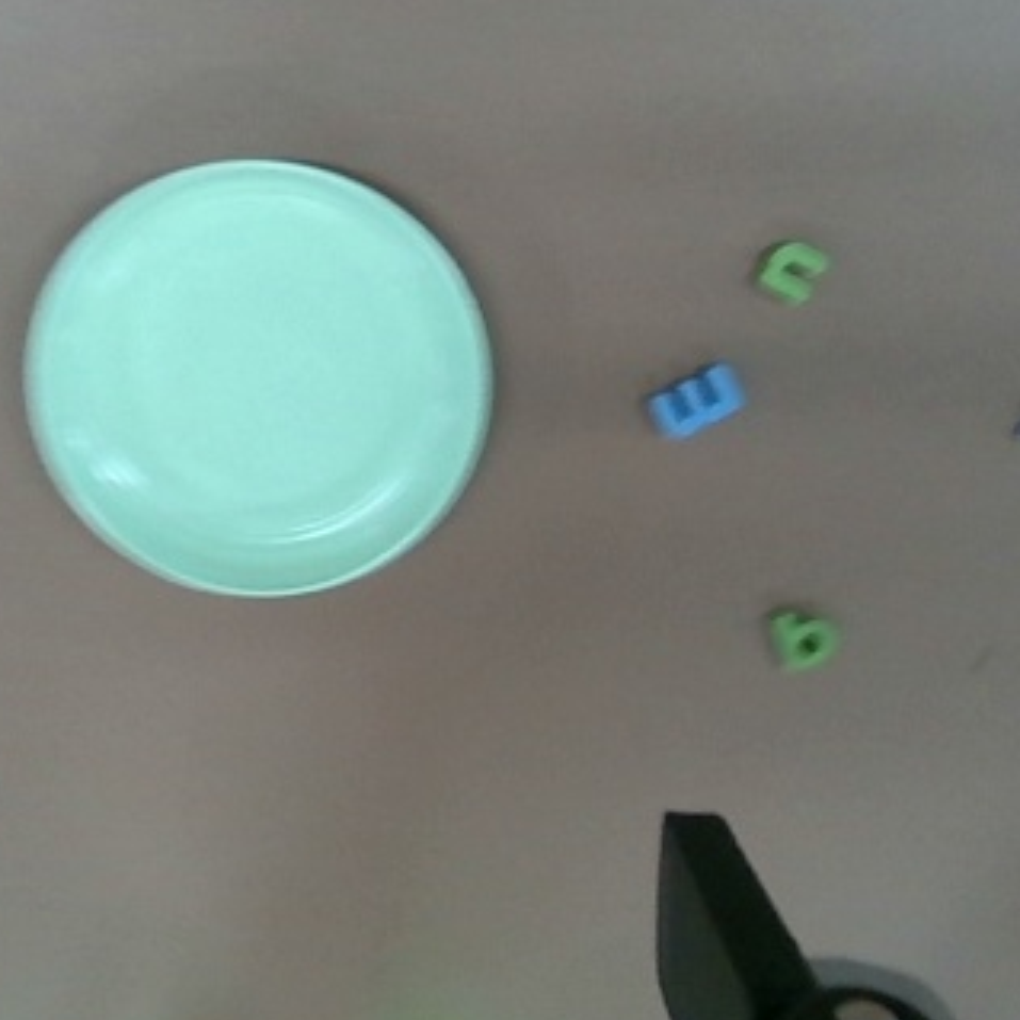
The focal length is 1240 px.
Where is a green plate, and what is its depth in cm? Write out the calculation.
Location: (257, 350)
Endpoints: (27, 378), (487, 378)
Apparent span = 487 - 27 = 460 px
Real span: about 20.2 cm
Depth = focal length * real span / apparent span = 1240 * 20.2 / 460 = 54.5 cm
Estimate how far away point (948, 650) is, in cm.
61.9
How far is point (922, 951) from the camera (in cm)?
67.2
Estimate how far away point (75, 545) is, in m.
0.596
